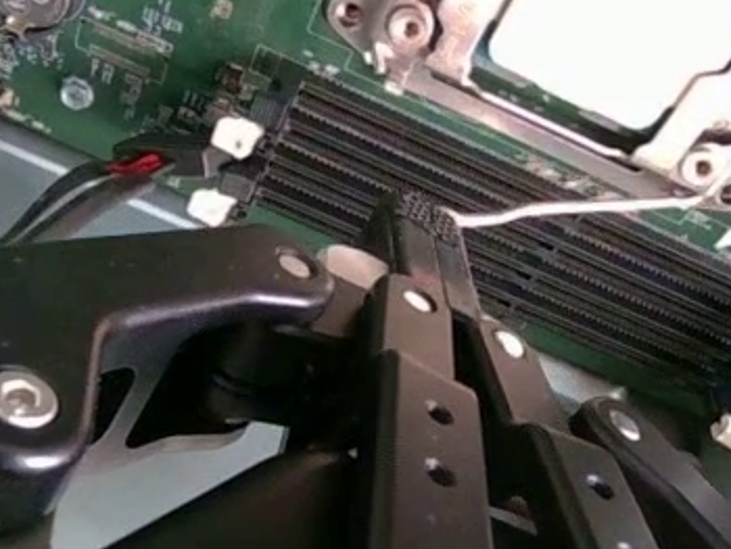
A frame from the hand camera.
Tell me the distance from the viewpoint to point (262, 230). 4.6 inches
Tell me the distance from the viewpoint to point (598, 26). 6.3 inches
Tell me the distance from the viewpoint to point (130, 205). 8.1 inches
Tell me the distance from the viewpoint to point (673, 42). 6.4 inches
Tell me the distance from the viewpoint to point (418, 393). 3.7 inches
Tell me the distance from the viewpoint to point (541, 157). 7.4 inches
